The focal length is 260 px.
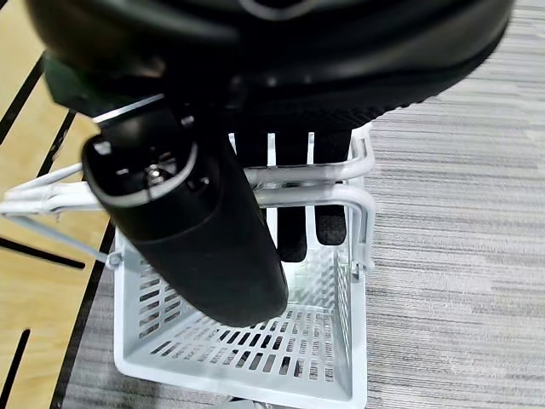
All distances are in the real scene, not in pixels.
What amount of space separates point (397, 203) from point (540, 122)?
0.525 m

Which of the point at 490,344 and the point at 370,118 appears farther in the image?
the point at 490,344

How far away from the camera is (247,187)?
2.71 inches

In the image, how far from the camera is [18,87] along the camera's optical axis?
40.9cm

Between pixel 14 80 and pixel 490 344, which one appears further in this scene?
pixel 490 344

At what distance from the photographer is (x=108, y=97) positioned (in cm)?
5.1

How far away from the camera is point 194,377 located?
0.857 ft

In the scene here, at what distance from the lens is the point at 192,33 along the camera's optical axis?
1.68 inches

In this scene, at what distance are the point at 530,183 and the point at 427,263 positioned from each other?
374 mm

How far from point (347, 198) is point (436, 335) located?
2.078ft

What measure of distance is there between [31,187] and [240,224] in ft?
0.602

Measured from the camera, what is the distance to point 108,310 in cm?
64.7

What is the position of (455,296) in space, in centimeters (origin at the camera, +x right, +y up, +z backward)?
(42.6, -19.3, -59.5)

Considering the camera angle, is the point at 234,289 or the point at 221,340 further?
the point at 221,340

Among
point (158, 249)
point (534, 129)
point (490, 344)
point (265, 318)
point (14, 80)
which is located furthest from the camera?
point (534, 129)

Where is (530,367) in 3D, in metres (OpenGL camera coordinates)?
(0.542, -0.324, -0.522)

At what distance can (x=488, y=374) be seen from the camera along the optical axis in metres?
0.527

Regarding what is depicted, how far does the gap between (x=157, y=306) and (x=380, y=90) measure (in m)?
0.340

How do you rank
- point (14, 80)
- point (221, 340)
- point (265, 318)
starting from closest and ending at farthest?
point (265, 318)
point (221, 340)
point (14, 80)

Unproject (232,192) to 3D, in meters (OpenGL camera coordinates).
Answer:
(-0.009, 0.005, -0.063)

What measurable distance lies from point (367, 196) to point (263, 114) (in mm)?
68

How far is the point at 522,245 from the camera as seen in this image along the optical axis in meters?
0.622

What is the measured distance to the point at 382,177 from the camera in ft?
2.414
